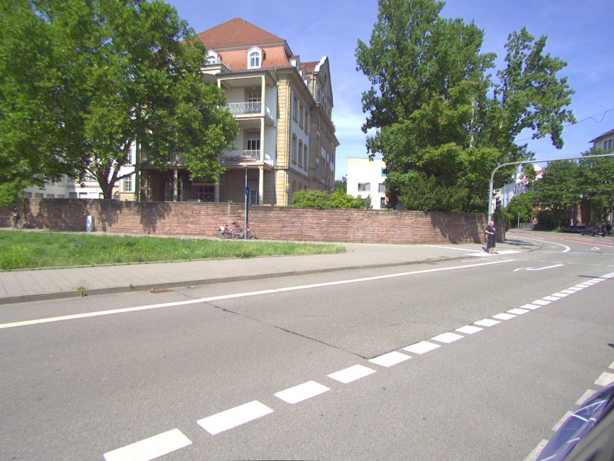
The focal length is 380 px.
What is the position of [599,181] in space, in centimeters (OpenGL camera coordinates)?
(5126, 834, -7103)

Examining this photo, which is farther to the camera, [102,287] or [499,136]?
[499,136]

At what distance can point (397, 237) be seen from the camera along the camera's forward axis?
1067 inches

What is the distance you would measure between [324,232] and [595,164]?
71244 millimetres

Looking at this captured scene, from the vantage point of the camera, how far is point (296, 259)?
14.0m

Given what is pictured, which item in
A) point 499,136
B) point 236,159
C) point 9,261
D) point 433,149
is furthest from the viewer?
point 236,159

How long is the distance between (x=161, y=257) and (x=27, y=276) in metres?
4.21

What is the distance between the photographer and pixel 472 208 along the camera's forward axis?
106 ft

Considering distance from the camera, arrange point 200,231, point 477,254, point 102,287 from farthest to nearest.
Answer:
point 200,231 > point 477,254 > point 102,287

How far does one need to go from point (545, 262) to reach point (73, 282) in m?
18.3

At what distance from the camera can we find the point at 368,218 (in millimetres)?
26301

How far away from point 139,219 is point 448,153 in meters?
21.8

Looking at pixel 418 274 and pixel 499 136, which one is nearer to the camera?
pixel 418 274

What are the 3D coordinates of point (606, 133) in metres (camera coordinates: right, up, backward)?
(61.00, 19.17, -82.77)

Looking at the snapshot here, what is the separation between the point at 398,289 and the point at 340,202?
1708cm

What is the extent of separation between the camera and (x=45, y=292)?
7.08 metres

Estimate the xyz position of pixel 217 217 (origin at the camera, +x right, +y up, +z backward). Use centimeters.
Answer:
(-599, 85, -2510)

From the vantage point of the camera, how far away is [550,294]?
9057mm

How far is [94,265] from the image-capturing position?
10190 millimetres

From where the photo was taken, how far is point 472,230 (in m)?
31.0

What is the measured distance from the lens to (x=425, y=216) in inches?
1103

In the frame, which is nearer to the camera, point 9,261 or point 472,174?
point 9,261

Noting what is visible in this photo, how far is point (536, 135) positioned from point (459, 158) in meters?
6.66
